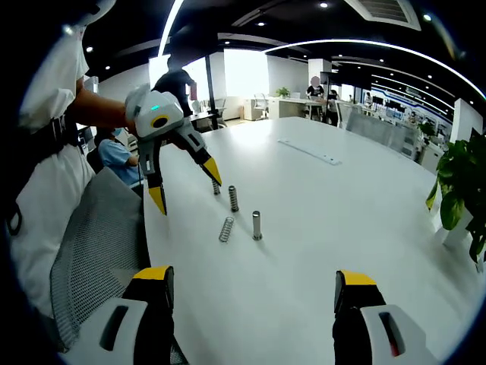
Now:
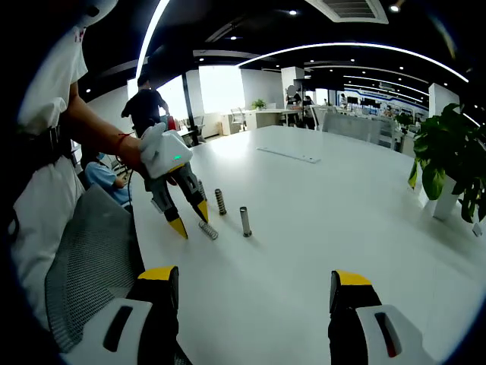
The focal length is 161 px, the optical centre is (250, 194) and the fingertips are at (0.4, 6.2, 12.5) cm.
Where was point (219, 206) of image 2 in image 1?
[231, 203]
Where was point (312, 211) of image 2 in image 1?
[326, 219]
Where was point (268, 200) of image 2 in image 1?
[283, 201]
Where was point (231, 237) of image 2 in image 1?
[241, 238]
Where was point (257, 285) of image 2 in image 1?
[260, 291]
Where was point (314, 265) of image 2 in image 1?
[320, 277]
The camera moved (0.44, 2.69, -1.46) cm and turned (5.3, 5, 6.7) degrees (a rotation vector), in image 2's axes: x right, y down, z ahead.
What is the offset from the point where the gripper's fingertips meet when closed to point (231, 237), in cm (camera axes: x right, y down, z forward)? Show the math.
In image 1: (241, 238)
Lens distortion: small
Corrected for the turn = (241, 238) rotated by (-5.3, -5, -6.7) degrees = (233, 256)
Disparity in y = 256 - 237 = 19 px
Pixels from centre = 256 - 194 = 62 px
Depth = (focal length * move down - pixels from centre * move ahead) / disparity = (161 * 2.69 - 62 * (-1.46)) / 19 = (433.09 - (-90.52)) / 19 = 523.61 / 19 = 27.6 cm
Right of the camera ~ -3.2 cm
Down from the camera ~ 7.6 cm
From the fingertips = (right, down, depth) - fingertips = (-3.2, 7.6, 27.6) - (0.4, 6.2, 12.5) = (-3.6, 1.4, 15.1) cm
Would the fingertips close on that exact spot? no
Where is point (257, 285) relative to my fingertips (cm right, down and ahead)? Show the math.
In image 1: (260, 291)
Lens distortion: too large to triangulate
Depth ~ 19.8 cm
Right of the camera ~ 1.0 cm
Down from the camera ~ 12.6 cm
From the fingertips = (right, down, depth) - fingertips = (1.0, 12.6, 19.8) - (0.4, 6.2, 12.5) = (0.6, 6.4, 7.3) cm
Would the fingertips close on that exact spot? no
